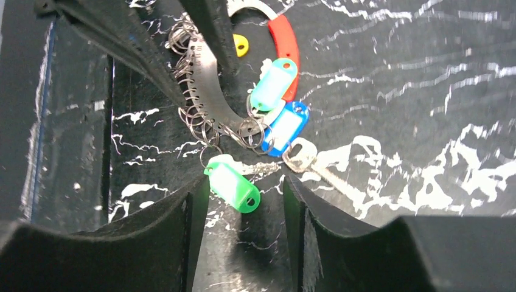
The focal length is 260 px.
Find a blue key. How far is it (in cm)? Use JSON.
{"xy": [287, 126], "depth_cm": 20.5}
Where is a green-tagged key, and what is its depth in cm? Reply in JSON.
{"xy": [273, 85], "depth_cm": 20.6}
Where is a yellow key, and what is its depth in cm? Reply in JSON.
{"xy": [244, 44], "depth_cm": 23.0}
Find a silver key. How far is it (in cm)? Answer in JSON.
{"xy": [302, 163], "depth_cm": 19.7}
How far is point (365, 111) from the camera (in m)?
0.200
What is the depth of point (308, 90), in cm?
21.2
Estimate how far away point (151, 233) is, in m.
0.068
